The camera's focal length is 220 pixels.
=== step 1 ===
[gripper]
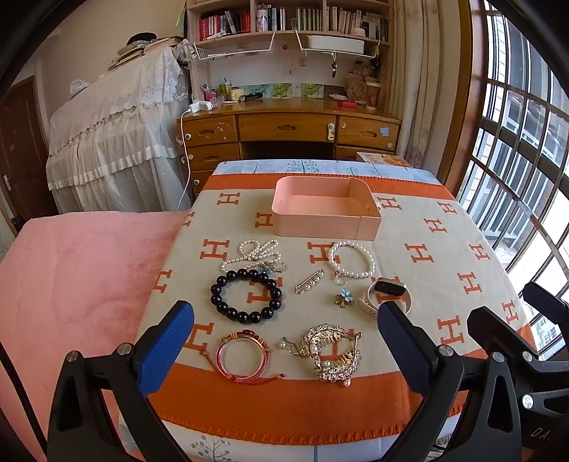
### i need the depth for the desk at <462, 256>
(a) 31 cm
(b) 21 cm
(a)

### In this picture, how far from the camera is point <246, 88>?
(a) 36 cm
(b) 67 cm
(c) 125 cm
(c)

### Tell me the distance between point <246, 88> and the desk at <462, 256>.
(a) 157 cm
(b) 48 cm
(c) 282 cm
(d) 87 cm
(a)

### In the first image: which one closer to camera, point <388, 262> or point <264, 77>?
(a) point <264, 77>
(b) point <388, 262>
(b)

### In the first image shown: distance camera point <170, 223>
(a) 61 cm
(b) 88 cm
(a)

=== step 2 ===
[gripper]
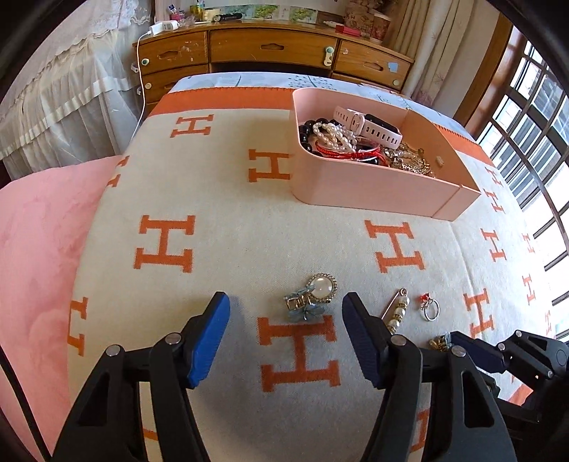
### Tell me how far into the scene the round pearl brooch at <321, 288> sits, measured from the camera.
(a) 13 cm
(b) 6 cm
(a)

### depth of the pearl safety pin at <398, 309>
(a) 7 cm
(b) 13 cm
(b)

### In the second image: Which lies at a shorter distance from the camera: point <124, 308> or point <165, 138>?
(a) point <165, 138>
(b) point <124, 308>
(b)

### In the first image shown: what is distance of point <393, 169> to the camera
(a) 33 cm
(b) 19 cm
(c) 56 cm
(c)

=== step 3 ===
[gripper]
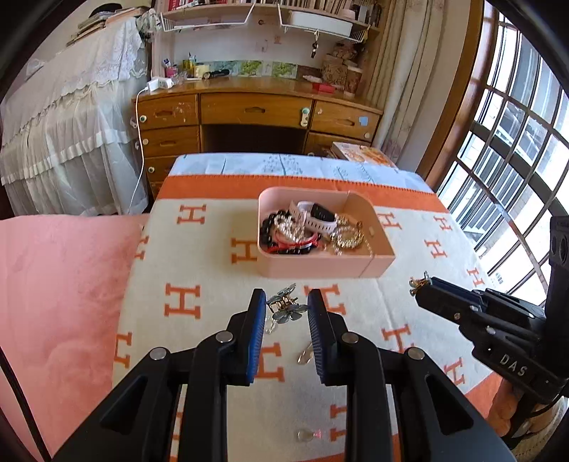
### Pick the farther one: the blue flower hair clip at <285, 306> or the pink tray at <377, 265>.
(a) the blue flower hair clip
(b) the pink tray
(b)

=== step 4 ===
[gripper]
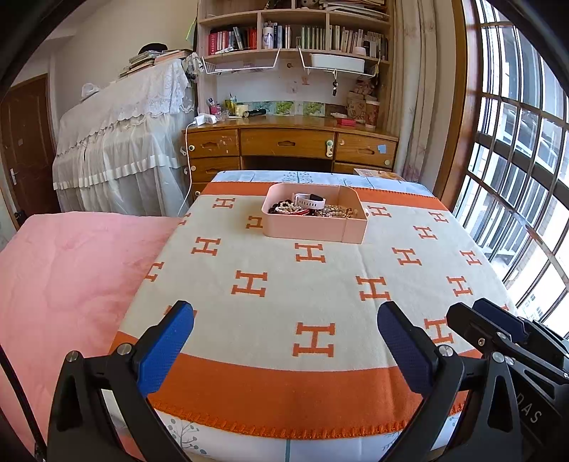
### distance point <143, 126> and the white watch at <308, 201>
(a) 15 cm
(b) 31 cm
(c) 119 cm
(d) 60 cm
(c)

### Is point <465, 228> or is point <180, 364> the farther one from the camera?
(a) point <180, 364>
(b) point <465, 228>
(b)

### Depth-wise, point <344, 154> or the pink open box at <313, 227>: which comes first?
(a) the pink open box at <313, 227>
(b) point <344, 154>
(a)

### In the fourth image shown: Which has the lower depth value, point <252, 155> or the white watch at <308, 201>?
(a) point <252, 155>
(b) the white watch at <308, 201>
(b)

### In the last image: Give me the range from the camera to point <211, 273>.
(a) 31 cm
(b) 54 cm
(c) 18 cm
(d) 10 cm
(a)

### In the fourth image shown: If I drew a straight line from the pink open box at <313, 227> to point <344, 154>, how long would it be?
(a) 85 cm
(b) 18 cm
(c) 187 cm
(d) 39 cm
(a)

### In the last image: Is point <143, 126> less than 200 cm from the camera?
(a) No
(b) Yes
(b)

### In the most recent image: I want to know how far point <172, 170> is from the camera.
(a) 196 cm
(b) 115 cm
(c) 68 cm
(b)

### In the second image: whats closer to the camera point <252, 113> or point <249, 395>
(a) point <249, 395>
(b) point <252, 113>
(a)

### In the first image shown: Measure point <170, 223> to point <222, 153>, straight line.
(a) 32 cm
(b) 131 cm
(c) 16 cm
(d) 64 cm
(d)

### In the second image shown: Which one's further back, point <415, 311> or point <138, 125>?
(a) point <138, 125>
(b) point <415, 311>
(a)

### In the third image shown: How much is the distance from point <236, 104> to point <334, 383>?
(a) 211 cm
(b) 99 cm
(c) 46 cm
(b)

